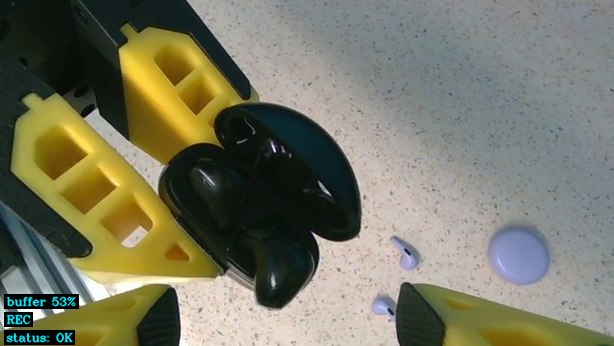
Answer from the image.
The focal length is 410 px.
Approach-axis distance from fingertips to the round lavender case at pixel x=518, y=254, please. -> 212 millimetres.
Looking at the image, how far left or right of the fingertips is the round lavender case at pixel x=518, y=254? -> 206 millimetres right.
